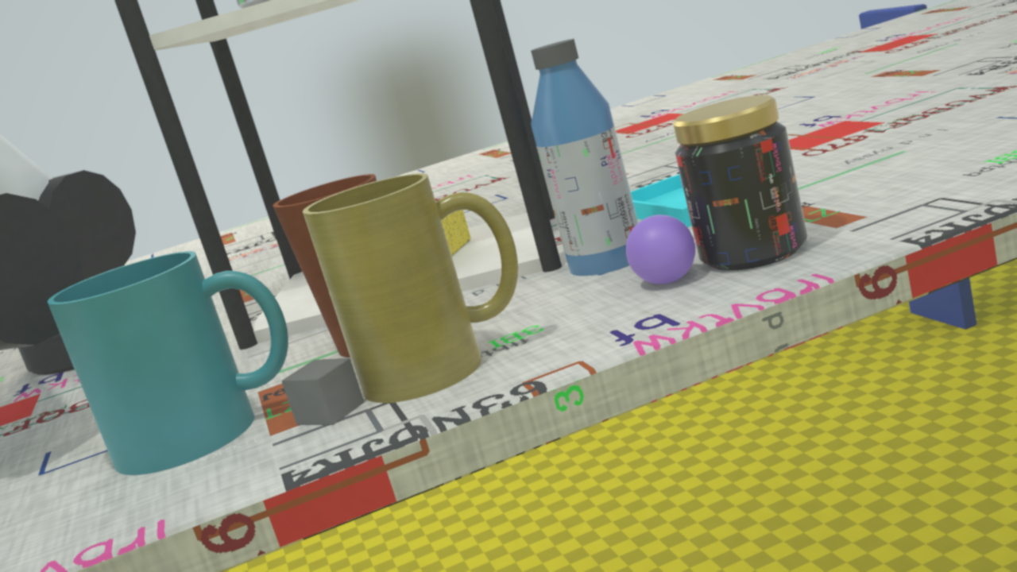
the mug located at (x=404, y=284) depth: 556 millimeters
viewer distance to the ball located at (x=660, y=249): 625 millimeters
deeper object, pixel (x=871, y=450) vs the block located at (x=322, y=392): pixel (x=871, y=450)
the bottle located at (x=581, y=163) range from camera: 687 millimeters
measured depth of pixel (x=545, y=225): 741 millimeters
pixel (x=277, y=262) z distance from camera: 1070 millimeters
